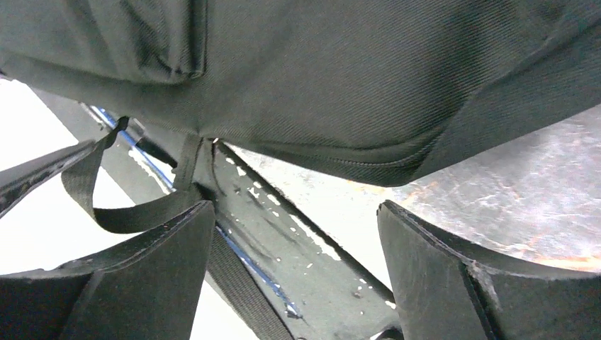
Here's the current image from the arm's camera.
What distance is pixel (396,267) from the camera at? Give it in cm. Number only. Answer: 11.8
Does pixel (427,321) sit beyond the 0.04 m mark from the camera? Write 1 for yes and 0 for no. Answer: 1
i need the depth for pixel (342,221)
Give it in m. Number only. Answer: 0.200
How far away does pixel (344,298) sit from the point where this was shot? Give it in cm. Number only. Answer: 21.1
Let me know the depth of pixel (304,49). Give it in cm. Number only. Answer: 13.7
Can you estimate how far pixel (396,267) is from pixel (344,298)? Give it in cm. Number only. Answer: 10.6
